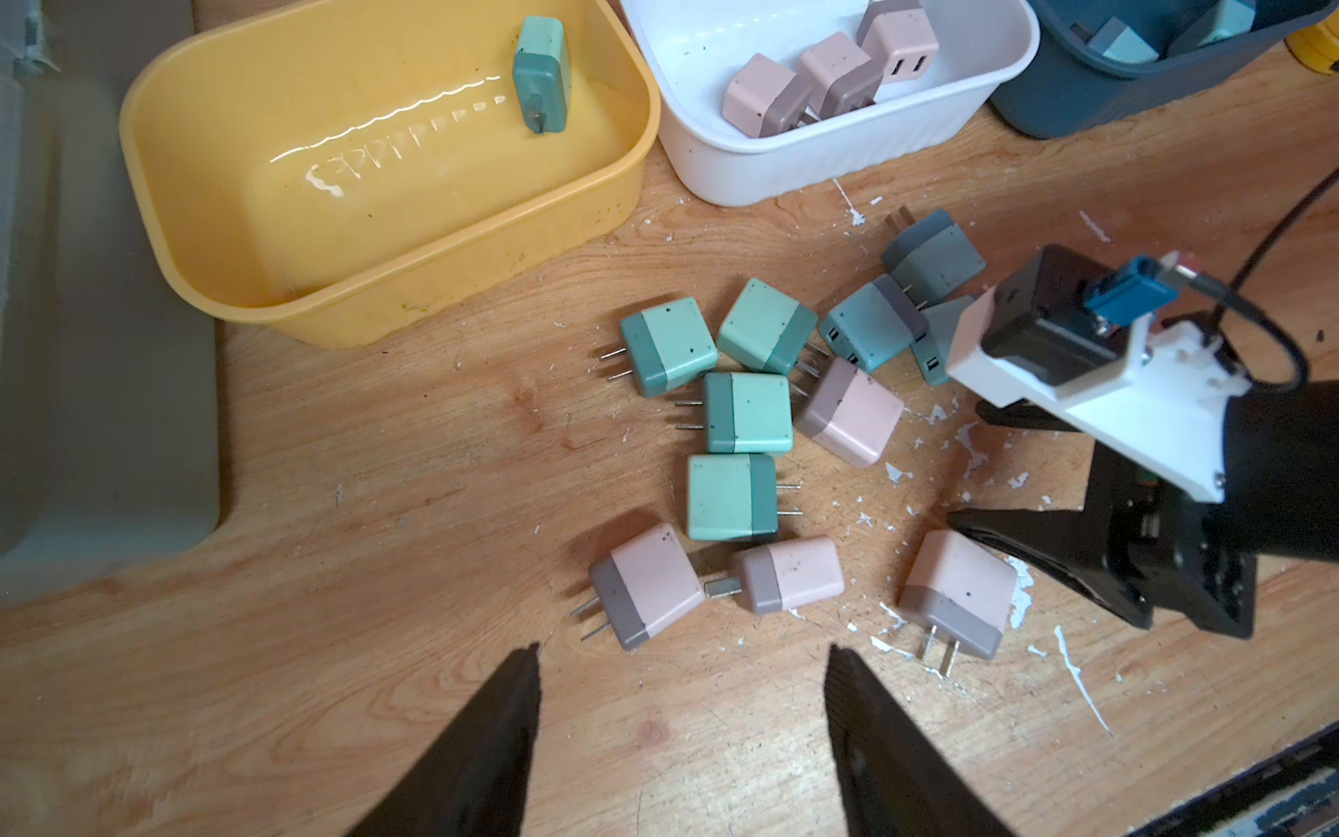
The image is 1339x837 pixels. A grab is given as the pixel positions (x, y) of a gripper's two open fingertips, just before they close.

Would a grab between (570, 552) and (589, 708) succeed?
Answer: No

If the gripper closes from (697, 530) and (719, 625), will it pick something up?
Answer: No

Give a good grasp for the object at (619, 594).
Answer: [[740, 504], [781, 652]]

